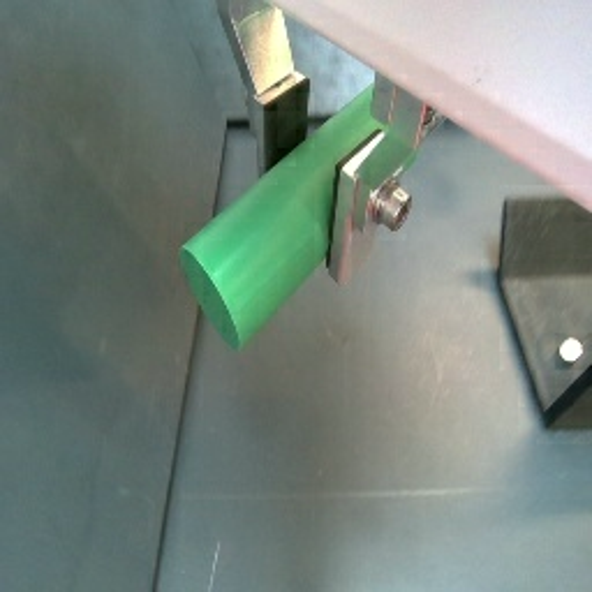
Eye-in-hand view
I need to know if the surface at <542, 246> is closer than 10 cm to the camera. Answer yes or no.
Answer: No
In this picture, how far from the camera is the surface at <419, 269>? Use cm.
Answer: ~25.8 cm
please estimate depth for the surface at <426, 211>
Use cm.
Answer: ~28.4 cm
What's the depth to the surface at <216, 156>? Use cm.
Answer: ~30.8 cm
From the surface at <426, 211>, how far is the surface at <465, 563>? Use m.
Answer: ~0.186 m
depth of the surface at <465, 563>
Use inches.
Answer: ~6.9 in
